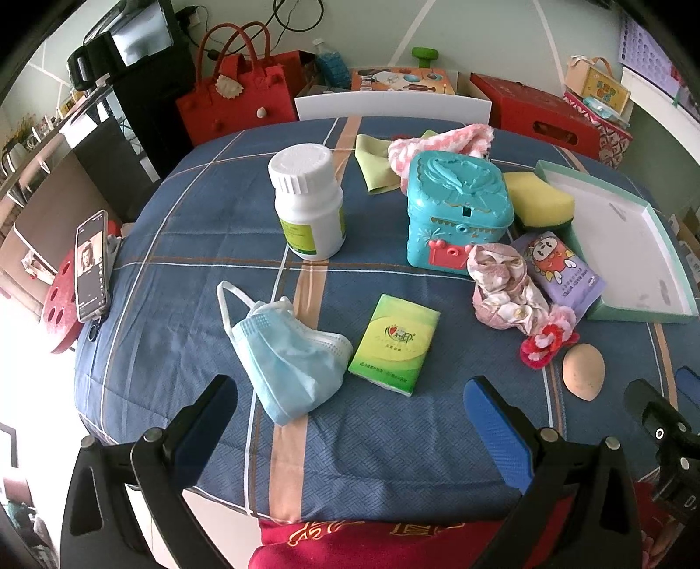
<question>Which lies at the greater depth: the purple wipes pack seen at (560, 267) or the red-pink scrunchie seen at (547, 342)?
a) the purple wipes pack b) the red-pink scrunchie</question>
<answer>a)</answer>
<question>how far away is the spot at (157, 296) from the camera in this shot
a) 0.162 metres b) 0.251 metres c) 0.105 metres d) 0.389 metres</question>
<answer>b)</answer>
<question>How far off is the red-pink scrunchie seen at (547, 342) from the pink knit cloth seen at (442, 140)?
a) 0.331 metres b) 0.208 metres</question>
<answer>b)</answer>
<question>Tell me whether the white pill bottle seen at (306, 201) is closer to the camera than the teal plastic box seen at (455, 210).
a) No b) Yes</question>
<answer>a)</answer>
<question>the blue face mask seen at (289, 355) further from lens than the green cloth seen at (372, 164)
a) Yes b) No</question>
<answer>b)</answer>
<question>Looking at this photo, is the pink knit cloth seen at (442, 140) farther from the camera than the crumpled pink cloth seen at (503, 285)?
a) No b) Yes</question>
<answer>b)</answer>
